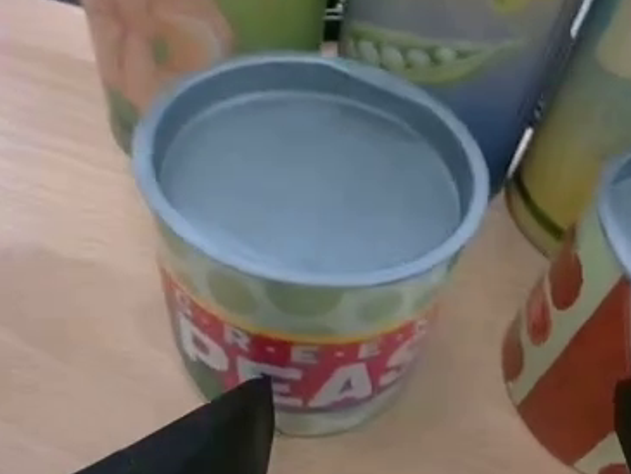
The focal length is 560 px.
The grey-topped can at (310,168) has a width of 5.5 centimeters.
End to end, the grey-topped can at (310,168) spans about 8.0 centimeters.
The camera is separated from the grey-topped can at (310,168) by 10.6 centimeters.
